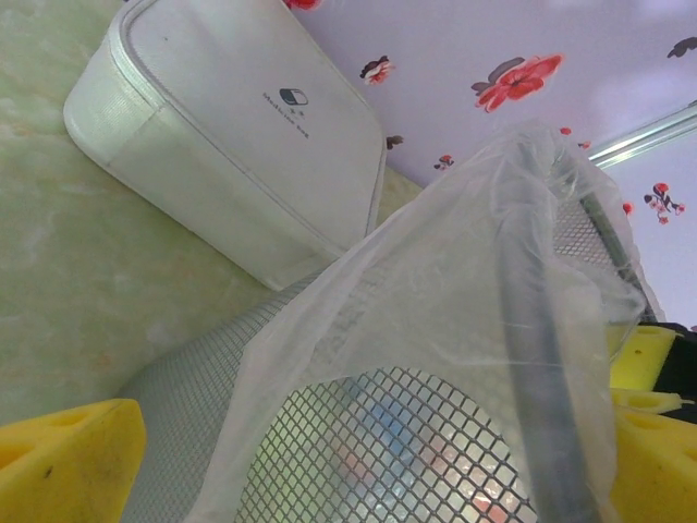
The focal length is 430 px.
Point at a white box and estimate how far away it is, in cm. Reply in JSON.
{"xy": [209, 102], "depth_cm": 30.2}
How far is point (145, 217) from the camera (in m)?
0.336
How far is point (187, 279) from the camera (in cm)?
34.6
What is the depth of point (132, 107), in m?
0.277
